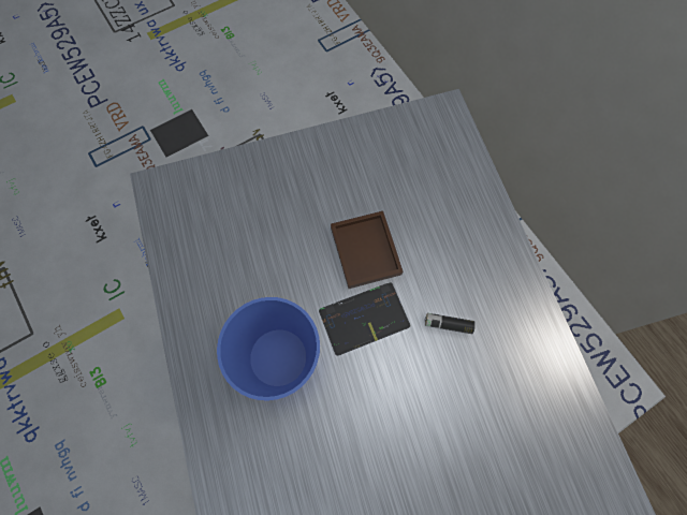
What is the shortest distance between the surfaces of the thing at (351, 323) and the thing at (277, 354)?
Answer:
Approx. 2.4cm
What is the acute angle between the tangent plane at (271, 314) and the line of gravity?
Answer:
Approx. 10°
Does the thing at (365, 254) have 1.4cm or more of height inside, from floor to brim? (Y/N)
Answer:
N
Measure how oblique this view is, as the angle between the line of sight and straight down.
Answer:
Approx. 19°
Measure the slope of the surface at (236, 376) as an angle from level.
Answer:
Approx. 80°
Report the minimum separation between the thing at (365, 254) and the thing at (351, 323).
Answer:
Approx. 0.4cm
